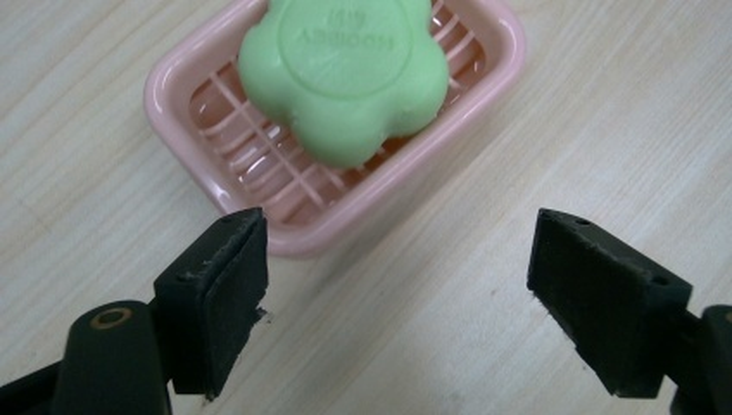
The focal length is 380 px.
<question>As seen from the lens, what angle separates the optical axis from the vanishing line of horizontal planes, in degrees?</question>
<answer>83 degrees</answer>
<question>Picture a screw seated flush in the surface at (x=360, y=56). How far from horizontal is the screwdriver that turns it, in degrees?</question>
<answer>87 degrees</answer>
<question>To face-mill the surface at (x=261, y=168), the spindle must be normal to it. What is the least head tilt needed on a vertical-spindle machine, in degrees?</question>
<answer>3 degrees</answer>
